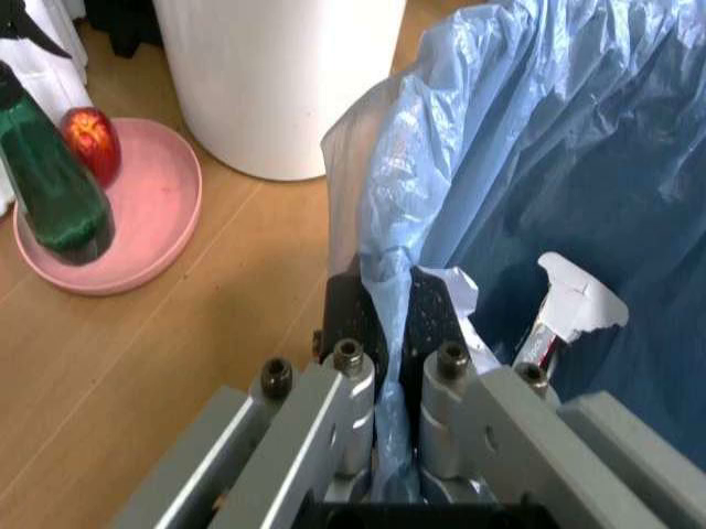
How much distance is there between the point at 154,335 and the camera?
0.409 meters

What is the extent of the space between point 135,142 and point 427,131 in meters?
0.501

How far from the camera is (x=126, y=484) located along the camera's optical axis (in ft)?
1.141

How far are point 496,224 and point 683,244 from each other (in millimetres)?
91

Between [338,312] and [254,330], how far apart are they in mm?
346

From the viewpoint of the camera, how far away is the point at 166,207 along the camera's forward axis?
462mm

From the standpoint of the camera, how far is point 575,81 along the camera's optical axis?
15.4 cm

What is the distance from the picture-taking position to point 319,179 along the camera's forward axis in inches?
21.26

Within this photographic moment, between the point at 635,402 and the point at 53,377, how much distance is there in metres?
0.513

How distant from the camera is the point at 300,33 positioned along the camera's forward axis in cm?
37.7

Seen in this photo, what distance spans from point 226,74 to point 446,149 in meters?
0.380

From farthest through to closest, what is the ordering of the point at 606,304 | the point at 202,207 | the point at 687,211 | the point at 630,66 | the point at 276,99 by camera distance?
the point at 202,207 > the point at 276,99 > the point at 606,304 > the point at 687,211 > the point at 630,66

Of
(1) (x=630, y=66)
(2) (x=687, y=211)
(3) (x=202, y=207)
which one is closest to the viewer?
(1) (x=630, y=66)

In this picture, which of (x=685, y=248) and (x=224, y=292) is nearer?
(x=685, y=248)

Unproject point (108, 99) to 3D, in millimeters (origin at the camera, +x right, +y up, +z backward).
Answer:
(-366, 189, -542)

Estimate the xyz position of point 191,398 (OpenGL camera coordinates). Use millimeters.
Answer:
(-171, -110, -388)

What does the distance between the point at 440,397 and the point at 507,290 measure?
0.183 m

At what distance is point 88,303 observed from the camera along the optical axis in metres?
0.412

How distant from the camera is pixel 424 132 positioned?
10.7 centimetres

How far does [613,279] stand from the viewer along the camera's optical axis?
0.214m

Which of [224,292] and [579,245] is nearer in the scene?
[579,245]

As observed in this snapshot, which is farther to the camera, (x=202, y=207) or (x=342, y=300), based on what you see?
(x=202, y=207)

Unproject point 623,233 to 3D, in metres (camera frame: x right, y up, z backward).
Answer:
(0.156, 0.013, -0.199)
